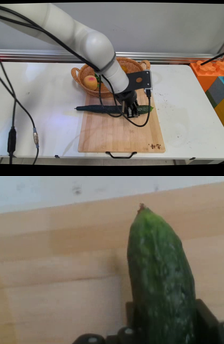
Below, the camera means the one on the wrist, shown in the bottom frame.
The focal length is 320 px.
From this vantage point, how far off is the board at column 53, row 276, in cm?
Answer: about 28.7cm
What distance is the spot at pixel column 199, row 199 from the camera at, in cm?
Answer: about 28.8cm
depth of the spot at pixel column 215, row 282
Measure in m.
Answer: about 0.275m
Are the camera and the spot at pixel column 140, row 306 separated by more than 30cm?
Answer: no
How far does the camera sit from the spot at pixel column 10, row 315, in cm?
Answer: about 28.6cm
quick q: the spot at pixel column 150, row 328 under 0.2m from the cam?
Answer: yes
